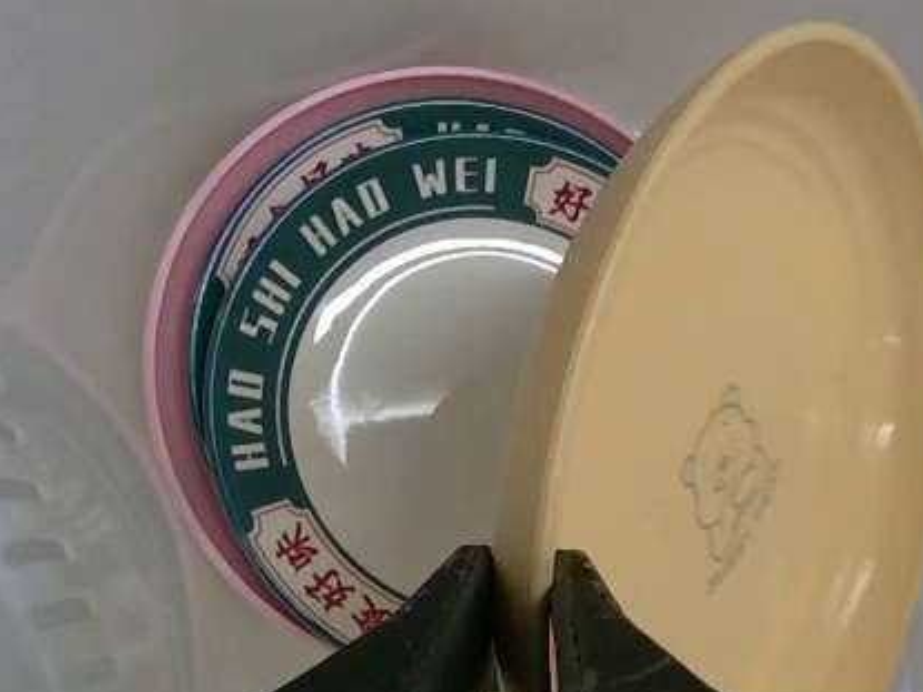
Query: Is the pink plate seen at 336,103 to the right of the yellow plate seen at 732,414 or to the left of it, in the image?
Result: left
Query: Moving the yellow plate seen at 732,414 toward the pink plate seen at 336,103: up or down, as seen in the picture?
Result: up
